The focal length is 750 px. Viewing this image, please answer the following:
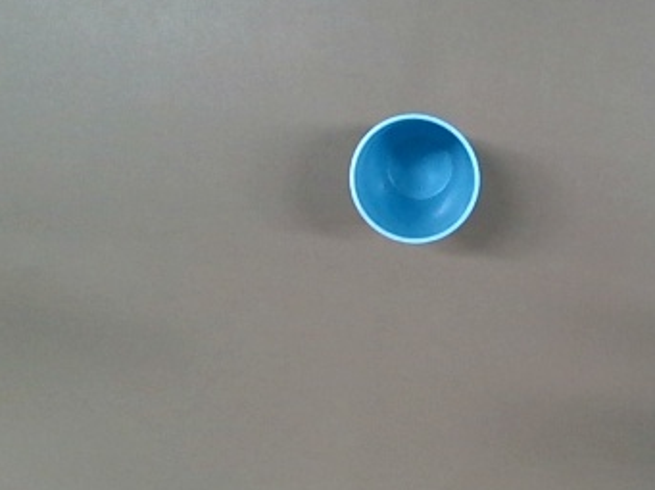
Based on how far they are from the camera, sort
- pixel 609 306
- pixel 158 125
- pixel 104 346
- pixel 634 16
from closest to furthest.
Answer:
pixel 634 16, pixel 609 306, pixel 158 125, pixel 104 346

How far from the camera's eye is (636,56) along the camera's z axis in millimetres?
505

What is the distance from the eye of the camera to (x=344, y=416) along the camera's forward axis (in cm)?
59.4

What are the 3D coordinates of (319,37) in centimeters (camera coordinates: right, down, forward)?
(-0.4, -14.9, 54.4)

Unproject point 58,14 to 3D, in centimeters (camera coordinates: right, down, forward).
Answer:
(-19.3, -16.7, 57.5)

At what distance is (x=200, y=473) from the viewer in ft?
2.053

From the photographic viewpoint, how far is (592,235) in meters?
0.533

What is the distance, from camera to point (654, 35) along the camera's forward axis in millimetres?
501

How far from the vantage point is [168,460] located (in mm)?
629

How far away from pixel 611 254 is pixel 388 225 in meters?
0.181

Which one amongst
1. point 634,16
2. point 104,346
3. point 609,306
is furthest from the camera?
point 104,346

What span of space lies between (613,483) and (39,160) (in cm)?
51.3

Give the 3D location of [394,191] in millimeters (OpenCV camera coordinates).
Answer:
(51, -39, 549)

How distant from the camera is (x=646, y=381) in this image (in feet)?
1.789

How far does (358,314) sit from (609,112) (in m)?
0.241

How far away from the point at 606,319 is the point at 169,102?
1.197 ft

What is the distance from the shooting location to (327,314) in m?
0.581

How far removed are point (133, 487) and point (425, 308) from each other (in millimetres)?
290

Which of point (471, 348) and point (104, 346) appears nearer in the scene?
point (471, 348)

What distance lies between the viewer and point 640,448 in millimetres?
555

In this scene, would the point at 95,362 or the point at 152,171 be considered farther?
the point at 95,362

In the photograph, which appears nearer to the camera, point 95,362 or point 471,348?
point 471,348
